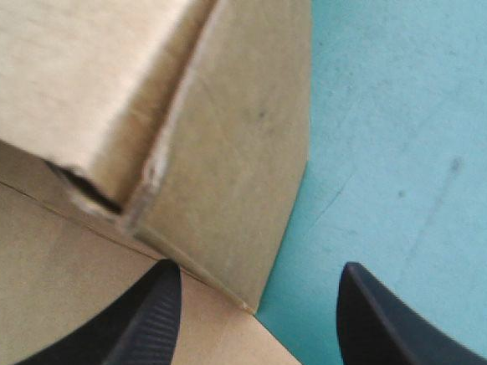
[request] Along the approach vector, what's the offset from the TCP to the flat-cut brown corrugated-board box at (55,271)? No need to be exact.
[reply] 0.12 m.
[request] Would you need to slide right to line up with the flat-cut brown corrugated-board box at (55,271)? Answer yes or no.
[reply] No.
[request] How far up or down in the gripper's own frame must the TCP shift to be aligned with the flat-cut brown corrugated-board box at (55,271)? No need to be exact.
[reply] Down 0.07 m.
